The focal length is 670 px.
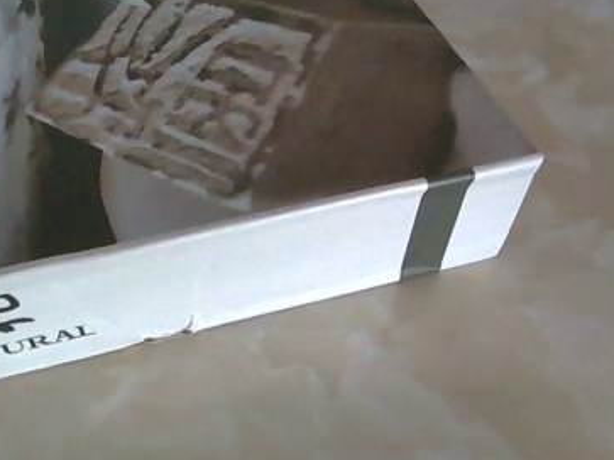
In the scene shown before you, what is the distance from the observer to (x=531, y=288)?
195 mm

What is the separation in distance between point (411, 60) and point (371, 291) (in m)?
0.07

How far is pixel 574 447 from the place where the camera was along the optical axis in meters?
0.16

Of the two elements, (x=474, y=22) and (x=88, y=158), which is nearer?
(x=88, y=158)

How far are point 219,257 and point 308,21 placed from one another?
0.09m

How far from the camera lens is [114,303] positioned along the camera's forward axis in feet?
0.51

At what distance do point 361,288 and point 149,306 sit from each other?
6.0 cm

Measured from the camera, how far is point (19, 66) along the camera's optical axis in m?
0.18

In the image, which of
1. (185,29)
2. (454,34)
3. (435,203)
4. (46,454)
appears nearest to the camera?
(46,454)

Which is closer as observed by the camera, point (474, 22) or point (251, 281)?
point (251, 281)

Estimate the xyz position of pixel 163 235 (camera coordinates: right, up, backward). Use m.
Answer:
(-0.032, -0.001, -0.148)

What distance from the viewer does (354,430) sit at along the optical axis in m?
0.16

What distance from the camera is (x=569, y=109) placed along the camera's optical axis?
253mm

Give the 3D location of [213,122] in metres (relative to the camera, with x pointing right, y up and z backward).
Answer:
(-0.024, 0.028, -0.174)

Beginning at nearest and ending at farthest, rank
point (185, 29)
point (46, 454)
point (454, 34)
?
point (46, 454) → point (185, 29) → point (454, 34)

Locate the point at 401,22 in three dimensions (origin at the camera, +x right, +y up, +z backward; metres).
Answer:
(0.029, 0.063, -0.209)

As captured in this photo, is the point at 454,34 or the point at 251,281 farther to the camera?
the point at 454,34

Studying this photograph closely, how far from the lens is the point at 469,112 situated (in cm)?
18.2

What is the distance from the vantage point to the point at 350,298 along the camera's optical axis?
187mm

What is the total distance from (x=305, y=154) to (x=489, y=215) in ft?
0.18

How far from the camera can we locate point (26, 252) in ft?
0.47

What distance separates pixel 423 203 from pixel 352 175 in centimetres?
2.0

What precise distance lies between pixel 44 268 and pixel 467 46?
0.20 m
